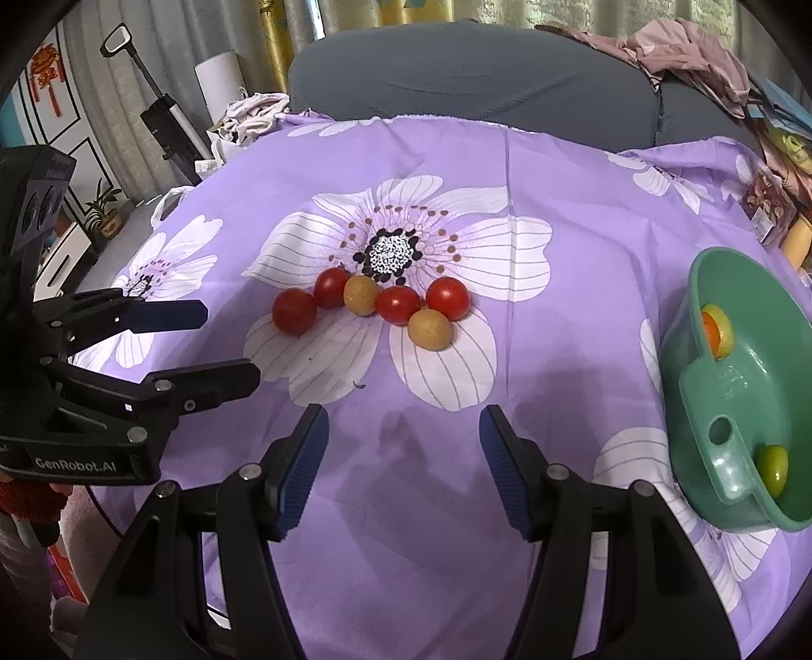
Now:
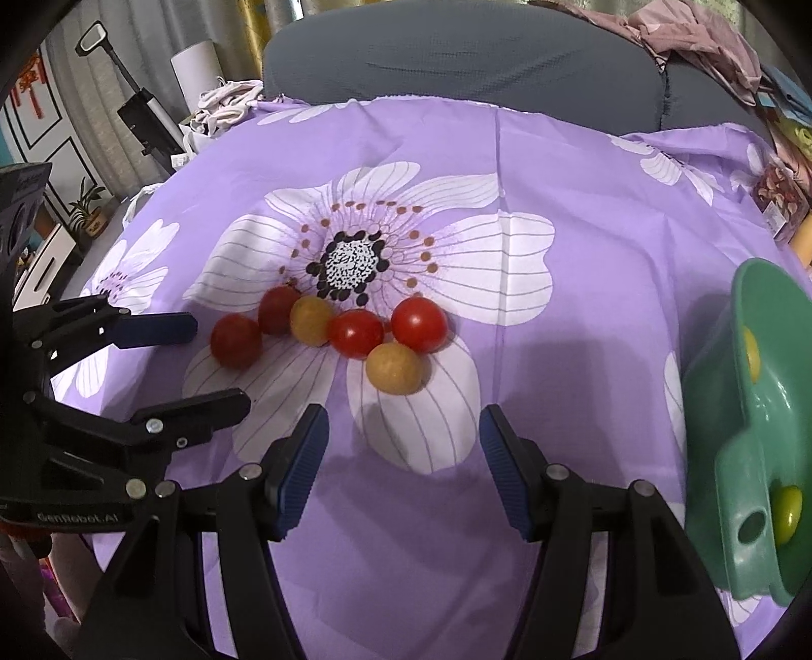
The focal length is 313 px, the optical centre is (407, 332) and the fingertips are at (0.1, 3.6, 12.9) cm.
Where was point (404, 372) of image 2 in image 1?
[439, 329]
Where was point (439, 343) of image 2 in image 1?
[462, 313]
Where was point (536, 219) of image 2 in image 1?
[537, 222]
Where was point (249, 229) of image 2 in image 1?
[301, 223]
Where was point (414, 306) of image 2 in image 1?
[444, 283]
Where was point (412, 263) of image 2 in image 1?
[441, 254]
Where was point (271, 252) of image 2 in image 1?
[321, 243]
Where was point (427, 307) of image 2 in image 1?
[455, 284]
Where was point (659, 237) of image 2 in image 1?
[643, 238]
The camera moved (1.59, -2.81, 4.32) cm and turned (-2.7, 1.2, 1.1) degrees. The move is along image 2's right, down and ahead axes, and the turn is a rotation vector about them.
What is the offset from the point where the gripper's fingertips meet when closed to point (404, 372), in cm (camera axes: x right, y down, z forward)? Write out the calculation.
Same point in image 1: (439, 329)
Lens distortion: small
Without the rotation = (439, 329) rotated by (2.7, -1.2, -1.1) degrees = (432, 314)
Shift in y = 314 - 372 = -58 px
Pixels from centre = 314 - 332 = -18 px
Depth = (focal length * move down - pixels from centre * move ahead) / shift = (313 * (-2.81) - (-18) * 4.32) / (-58) = (-879.53 - (-77.76)) / (-58) = -801.77 / (-58) = 13.8 cm
Right of the camera = (x - centre x) * depth / focal length = (404 - 407) * 13.8 / 313 = -0.1 cm
Down from the camera = (y - centre y) * depth / focal length = (372 - 332) * 13.8 / 313 = 1.8 cm
Offset = (right, down, depth) - fingertips = (-0.1, 1.8, 13.8) - (0.1, 3.6, 12.9) = (-0.2, -1.8, 0.9) cm
Between the fingers? maybe
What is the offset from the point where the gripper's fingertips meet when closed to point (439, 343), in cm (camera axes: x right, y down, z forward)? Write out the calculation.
Same point in image 1: (462, 313)
Lens distortion: small
Without the rotation = (462, 313) rotated by (2.7, -1.2, -1.1) degrees = (455, 297)
Shift in y = 297 - 343 = -46 px
Pixels from centre = 297 - 332 = -35 px
Depth = (focal length * move down - pixels from centre * move ahead) / shift = (313 * (-2.81) - (-35) * 4.32) / (-46) = (-879.53 - (-151.2)) / (-46) = -728.33 / (-46) = 15.8 cm
Right of the camera = (x - centre x) * depth / focal length = (439 - 407) * 15.8 / 313 = 1.6 cm
Down from the camera = (y - centre y) * depth / focal length = (343 - 332) * 15.8 / 313 = 0.6 cm
Offset = (right, down, depth) - fingertips = (1.6, 0.6, 15.8) - (0.1, 3.6, 12.9) = (1.5, -3.0, 2.9) cm
Between the fingers? no
